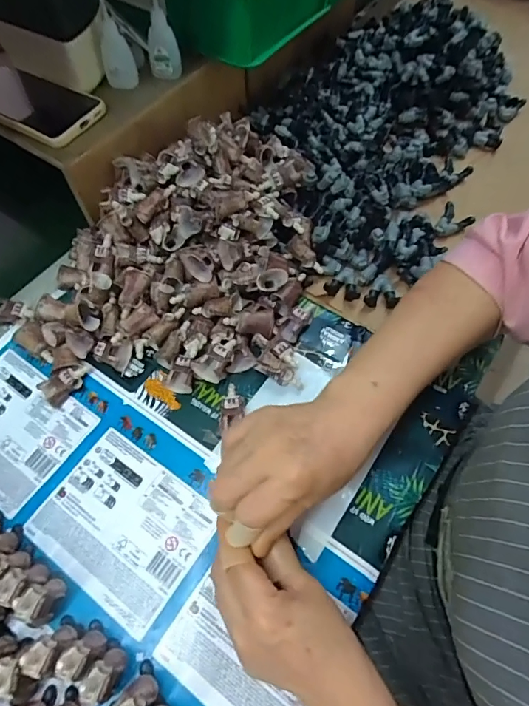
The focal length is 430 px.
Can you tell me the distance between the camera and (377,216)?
49.9 cm

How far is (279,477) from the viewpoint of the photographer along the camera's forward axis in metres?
0.267

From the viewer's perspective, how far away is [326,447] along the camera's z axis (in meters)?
0.281

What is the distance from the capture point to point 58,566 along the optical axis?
1.106 ft

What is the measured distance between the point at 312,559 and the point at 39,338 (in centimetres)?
32.8

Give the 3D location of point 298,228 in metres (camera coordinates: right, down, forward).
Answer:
(0.037, -0.135, 0.468)

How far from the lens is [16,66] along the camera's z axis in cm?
50.1

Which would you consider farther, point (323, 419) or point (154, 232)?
point (154, 232)

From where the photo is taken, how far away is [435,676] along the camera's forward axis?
0.366m

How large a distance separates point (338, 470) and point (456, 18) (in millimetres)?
627

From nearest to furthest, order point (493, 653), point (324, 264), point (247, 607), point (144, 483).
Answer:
1. point (493, 653)
2. point (247, 607)
3. point (144, 483)
4. point (324, 264)

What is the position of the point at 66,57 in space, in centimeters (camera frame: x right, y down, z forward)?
(-21.4, -31.9, 45.5)

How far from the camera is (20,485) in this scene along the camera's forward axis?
0.367 metres

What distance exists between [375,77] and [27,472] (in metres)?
0.634

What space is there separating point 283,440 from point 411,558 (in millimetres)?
215

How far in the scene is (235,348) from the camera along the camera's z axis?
0.412 m

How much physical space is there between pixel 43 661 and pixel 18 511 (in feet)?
0.411

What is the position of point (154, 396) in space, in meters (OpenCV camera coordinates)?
(-0.106, 0.042, 0.407)

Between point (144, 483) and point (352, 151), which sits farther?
point (352, 151)

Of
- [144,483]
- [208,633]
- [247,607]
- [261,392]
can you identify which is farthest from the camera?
[261,392]

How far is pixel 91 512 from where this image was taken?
35.7 cm

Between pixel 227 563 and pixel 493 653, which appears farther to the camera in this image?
pixel 227 563

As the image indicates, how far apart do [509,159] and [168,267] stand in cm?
49.7
